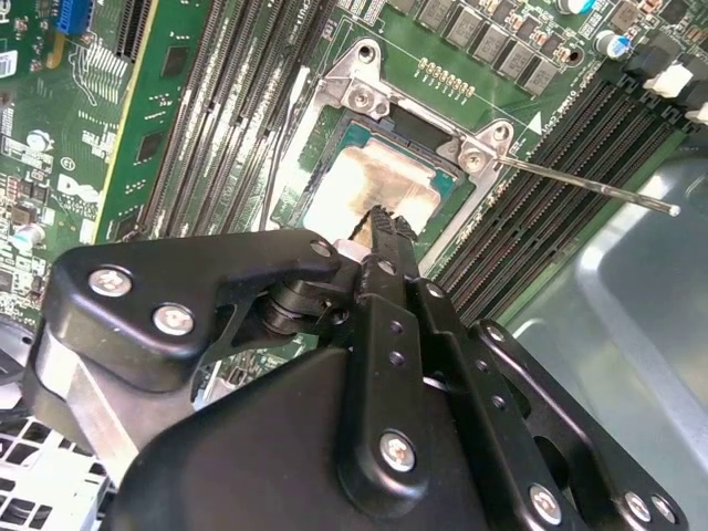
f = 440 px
So is the point at (408, 112) further from the camera than 6.4 cm, would you say? -> yes
How far does the camera sit from the point at (408, 198)? -> approx. 17 cm
Range to the point at (470, 48)? -> approx. 14 cm
Please compute the straight-line distance between the point at (660, 199) and the point at (408, 198). -> approx. 10 cm
Taking depth into account, what's the distance between the point at (30, 186) and the point at (408, 112)? -> approx. 15 cm
depth from camera for the point at (30, 186) -> approx. 17 cm
What's the distance to the point at (541, 343) from the camera position? -> approx. 19 cm
